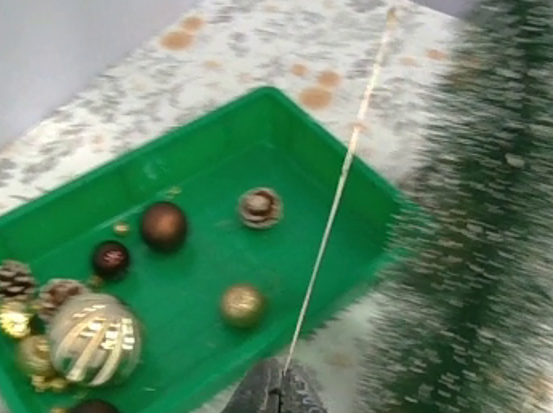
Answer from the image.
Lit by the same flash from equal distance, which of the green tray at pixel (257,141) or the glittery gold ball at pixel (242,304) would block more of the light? the green tray
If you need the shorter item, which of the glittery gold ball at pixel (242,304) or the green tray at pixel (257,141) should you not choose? the green tray
